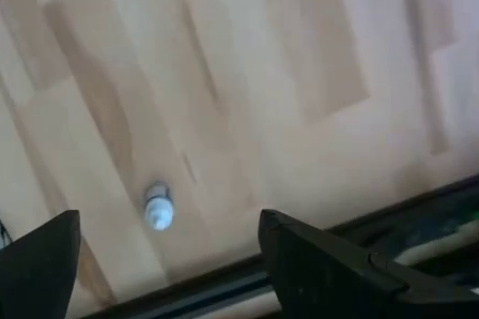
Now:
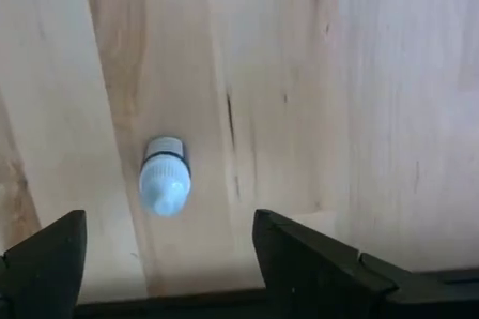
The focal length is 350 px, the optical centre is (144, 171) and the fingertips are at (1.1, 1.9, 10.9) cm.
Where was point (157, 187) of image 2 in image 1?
[155, 216]
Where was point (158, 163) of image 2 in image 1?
[154, 202]
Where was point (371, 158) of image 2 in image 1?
[272, 166]
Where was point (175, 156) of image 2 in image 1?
[162, 196]
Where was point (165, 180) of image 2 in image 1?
[159, 211]
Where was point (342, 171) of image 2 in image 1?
[258, 177]
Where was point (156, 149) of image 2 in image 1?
[151, 194]
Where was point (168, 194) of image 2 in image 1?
[162, 217]
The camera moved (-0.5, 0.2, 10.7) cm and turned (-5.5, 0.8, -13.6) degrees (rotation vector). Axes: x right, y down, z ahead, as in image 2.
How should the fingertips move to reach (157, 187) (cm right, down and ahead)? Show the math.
Same point in image 1: (155, 216)
Lens distortion: small
With the camera's turn undone = (155, 216) rotated by (5.5, -0.8, 13.6) degrees = (143, 183)
Disparity in x = 143 - 157 = -14 px
Pixels from centre = 143 - 144 = -1 px
Depth = (focal length * move right - pixels from centre * move ahead) / disparity = (350 * (-0.5) - (-1) * 10.7) / (-14) = (-175 - (-10.7)) / (-14) = -164.3 / (-14) = 11.7 cm
Right of the camera = (x - centre x) * depth / focal length = (157 - 144) * 11.7 / 350 = 0.4 cm
Down from the camera = (y - centre y) * depth / focal length = (187 - 171) * 11.7 / 350 = 0.5 cm
From the fingertips = (right, down, depth) - fingertips = (0.4, 0.5, 11.7) - (1.1, 1.9, 10.9) = (-0.7, -1.4, 0.8) cm
Is that point where the fingertips would close? maybe
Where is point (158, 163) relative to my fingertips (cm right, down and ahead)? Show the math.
Same point in image 1: (154, 202)
Lens distortion: small, but the shift is too small to rely on once the turn is undone
Depth by eye ≈ 11.6 cm
Right of the camera = (x - centre x) * depth / focal length = (158 - 144) * 11.6 / 350 = 0.5 cm
Down from the camera = (y - centre y) * depth / focal length = (163 - 171) * 11.6 / 350 = -0.3 cm
From the fingertips = (right, down, depth) - fingertips = (0.5, -0.3, 11.6) - (1.1, 1.9, 10.9) = (-0.6, -2.2, 0.7) cm
Is that point where the fingertips would close? maybe
